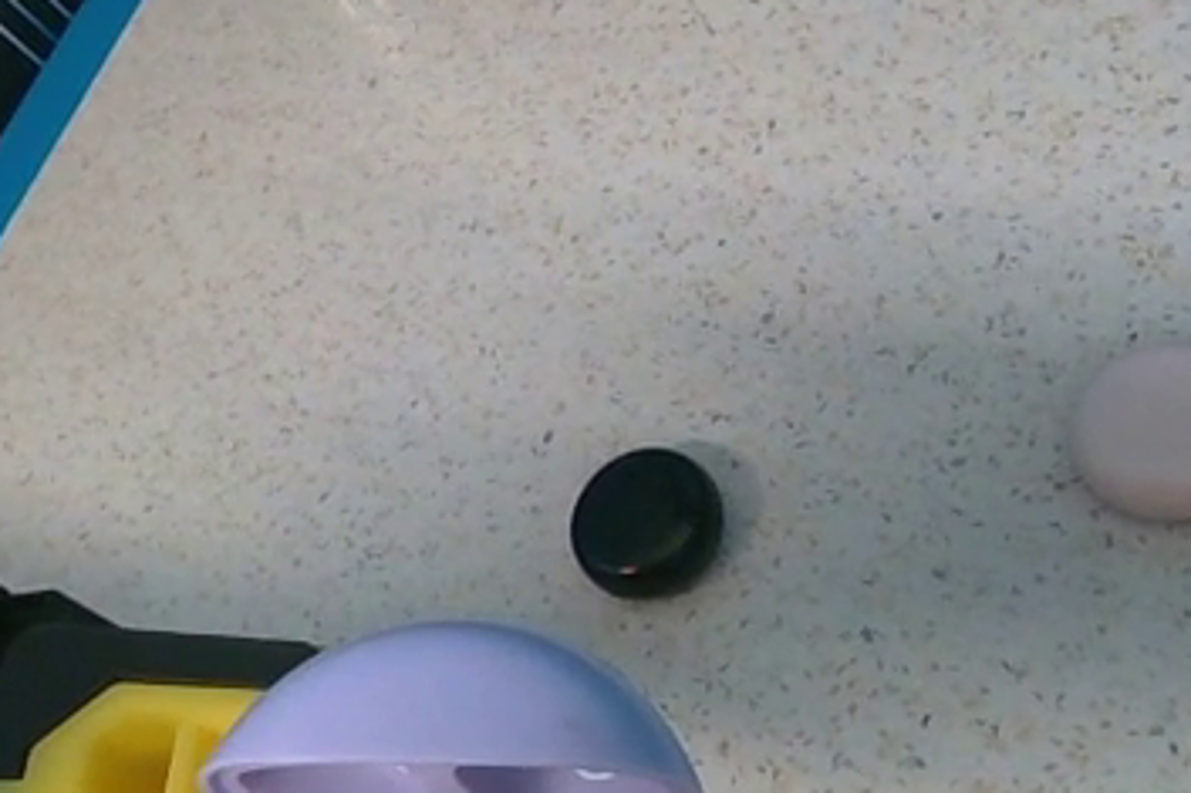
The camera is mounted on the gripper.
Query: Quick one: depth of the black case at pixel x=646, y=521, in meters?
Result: Approx. 0.406 meters
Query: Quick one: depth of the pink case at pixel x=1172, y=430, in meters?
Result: Approx. 0.341 meters
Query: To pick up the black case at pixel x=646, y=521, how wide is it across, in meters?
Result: Approx. 0.048 meters
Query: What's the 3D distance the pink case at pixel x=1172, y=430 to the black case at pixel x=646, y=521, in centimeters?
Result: Approx. 14.7 centimeters
